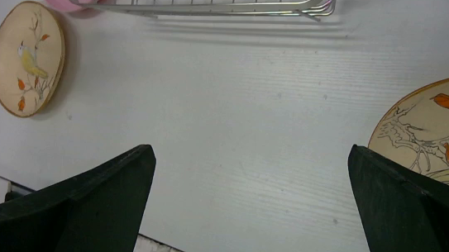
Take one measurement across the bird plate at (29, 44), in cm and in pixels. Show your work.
Real size ≈ 19.5 cm
Edges: (16, 115), (38, 3)
Size in pixels = √((38 - 16)² + (115 - 3)²) = 114 px
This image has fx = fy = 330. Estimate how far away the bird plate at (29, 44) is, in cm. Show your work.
Depth = focal length × real size / size in pixels = 330 × 19.5 / 114 = 56.4 cm
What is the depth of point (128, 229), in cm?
12.0
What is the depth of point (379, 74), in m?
0.327
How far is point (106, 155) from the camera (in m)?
0.486
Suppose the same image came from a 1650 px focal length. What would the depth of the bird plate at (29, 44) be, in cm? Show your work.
Depth = focal length × real size / size in pixels = 1650 × 19.5 / 114 = 282.2 cm
